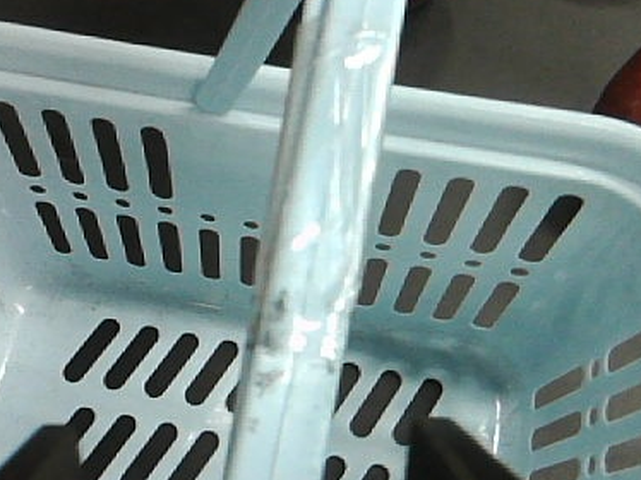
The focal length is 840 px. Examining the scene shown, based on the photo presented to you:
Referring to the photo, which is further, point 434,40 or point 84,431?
point 434,40

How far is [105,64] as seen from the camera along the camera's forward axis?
0.25m

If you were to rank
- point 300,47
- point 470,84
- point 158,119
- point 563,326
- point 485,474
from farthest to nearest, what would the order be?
point 470,84 > point 563,326 > point 158,119 > point 300,47 > point 485,474

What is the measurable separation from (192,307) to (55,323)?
6.2 centimetres

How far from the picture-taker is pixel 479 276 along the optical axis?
0.32m

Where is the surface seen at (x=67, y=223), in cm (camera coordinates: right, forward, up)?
(-9.9, 32.9, 0.6)

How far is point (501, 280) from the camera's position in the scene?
319 mm

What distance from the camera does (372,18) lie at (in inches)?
5.61

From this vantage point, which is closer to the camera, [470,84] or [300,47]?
[300,47]

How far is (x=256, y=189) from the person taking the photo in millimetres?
290

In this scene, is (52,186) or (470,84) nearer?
(52,186)

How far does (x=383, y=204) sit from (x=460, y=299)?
0.08 m

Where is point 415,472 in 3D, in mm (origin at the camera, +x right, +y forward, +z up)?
(13, 116, -31)

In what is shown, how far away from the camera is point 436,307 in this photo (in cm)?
36.0

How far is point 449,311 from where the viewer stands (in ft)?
1.18

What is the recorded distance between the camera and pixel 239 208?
0.30m

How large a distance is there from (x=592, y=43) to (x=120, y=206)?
0.27m

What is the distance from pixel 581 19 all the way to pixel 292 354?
1.275 feet

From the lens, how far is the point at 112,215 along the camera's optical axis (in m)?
0.32

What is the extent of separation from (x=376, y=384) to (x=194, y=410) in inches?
3.13

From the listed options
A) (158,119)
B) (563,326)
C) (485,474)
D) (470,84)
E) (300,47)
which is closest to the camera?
(485,474)

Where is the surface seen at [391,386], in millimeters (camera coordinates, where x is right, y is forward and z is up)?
(31, 372, -64)

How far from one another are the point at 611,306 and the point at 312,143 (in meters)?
0.18
